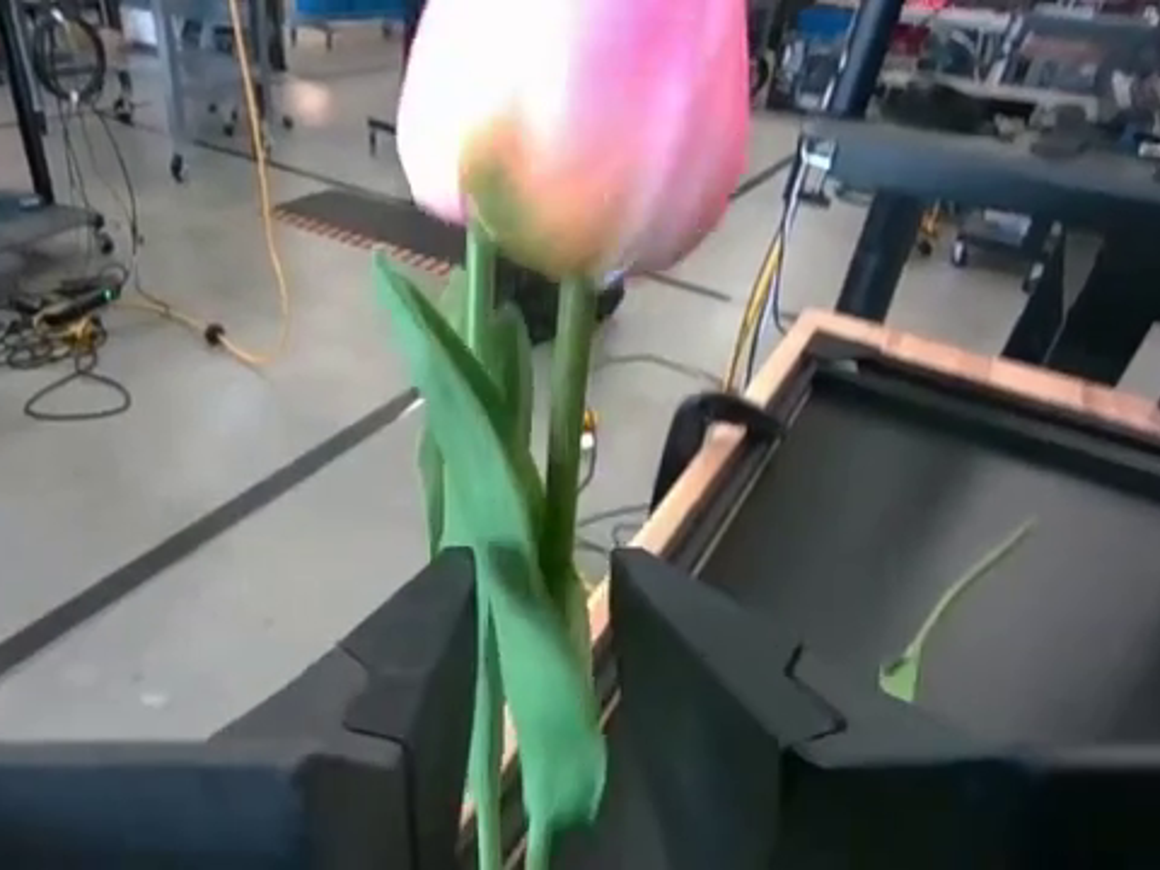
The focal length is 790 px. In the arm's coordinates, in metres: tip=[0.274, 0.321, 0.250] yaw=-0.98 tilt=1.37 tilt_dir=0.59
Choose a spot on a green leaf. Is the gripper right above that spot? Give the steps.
Green leaf: pixel (552, 702)
Where the gripper would land: (542, 643)
Gap right in the picture ~ 0.003 m
Gap up in the picture ~ -0.003 m
Picture right, in the arm's axes = (cos(yaw), sin(yaw)) = (cos(-0.98), sin(-0.98)) = (0.557, -0.830)
Picture up, in the arm's axes = (-sin(yaw), cos(yaw)) = (0.830, 0.557)
Move = gap right * picture right + gap up * picture up = 0.003 * (0.557, -0.830) + (-0.003) * (0.830, 0.557) = (-0.001, -0.004) m
New position = tip + move = (0.274, 0.321) + (-0.001, -0.004) = (0.273, 0.317) m
Distance to move = sqrt((-0.001)**2 + (-0.004)**2) = 0.004 m
Lined up (within 0.02 m)? 0.004 < 0.02, so yes
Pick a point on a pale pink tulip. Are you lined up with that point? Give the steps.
Pale pink tulip: pixel (573, 100)
Where the gripper would land: (542, 643)
Gap right in the picture ~ 0.001 m
Gap up in the picture ~ 0.017 m
Picture right, in the arm's axes = (cos(yaw), sin(yaw)) = (cos(-0.98), sin(-0.98)) = (0.557, -0.830)
Picture up, in the arm's axes = (-sin(yaw), cos(yaw)) = (0.830, 0.557)
Move = gap right * picture right + gap up * picture up = 0.001 * (0.557, -0.830) + 0.017 * (0.830, 0.557) = (0.015, 0.009) m
New position = tip + move = (0.274, 0.321) + (0.015, 0.009) = (0.289, 0.330) m
Distance to move = sqrt(0.015**2 + 0.009**2) = 0.017 m
Lined up (within 0.02 m)? 0.017 < 0.02, so yes
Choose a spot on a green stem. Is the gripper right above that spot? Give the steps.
Green stem: pixel (578, 293)
Where the gripper would land: (542, 643)
Gap right in the picture ~ 0.004 m
Gap up in the picture ~ 0.020 m
Picture right, in the arm's axes = (cos(yaw), sin(yaw)) = (cos(-0.98), sin(-0.98)) = (0.557, -0.830)
Picture up, in the arm's axes = (-sin(yaw), cos(yaw)) = (0.830, 0.557)
Move = gap right * picture right + gap up * picture up = 0.004 * (0.557, -0.830) + 0.020 * (0.830, 0.557) = (0.019, 0.008) m
New position = tip + move = (0.274, 0.321) + (0.019, 0.008) = (0.293, 0.329) m
Distance to move = sqrt(0.019**2 + 0.008**2) = 0.021 m
Lined up (within 0.02 m)? 0.021 >= 0.02, so no
